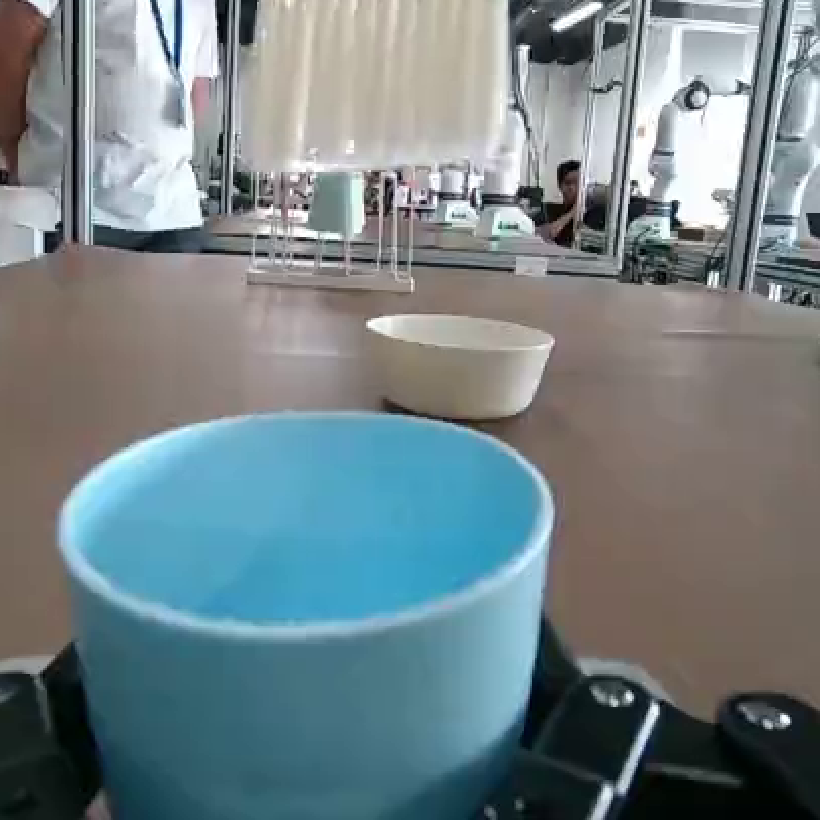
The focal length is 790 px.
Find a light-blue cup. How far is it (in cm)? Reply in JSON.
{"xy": [304, 592], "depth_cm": 15.0}
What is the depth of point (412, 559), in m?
0.146
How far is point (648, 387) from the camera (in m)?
0.587
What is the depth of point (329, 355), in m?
0.626
